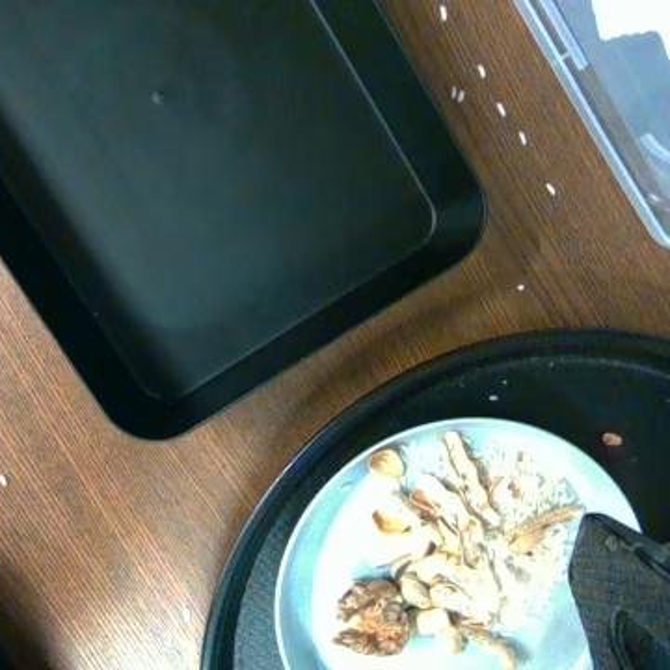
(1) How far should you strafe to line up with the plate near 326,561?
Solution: 2.2 centimeters to the right
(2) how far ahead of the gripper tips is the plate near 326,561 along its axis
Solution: 15.0 centimeters
